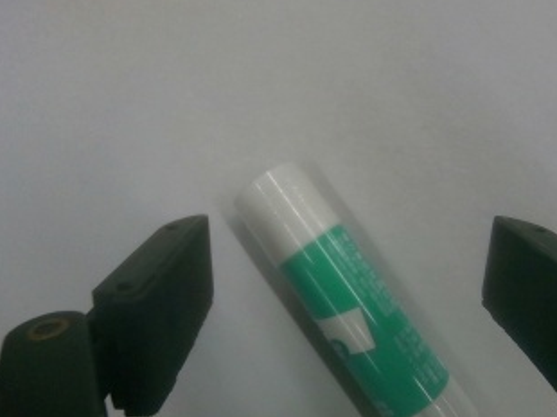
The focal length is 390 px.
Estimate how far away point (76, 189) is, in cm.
14.0
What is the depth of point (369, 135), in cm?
15.5
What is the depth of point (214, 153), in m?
0.148
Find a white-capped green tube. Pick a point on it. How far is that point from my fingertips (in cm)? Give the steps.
Where the fingertips would meet: at (342, 233), depth ≈ 11.2 cm
White-capped green tube: at (412, 389), depth ≈ 11.2 cm
Ahead = object depth - fingertip depth = 11.2 - 11.2 = 0.0 cm
Right of the fingertips ≈ 2.0 cm
Down from the fingertips ≈ 4.5 cm
Distance = √(ahead² + right² + down²) = √(0.0² + 2.0² + 4.5²) = 4.9 cm
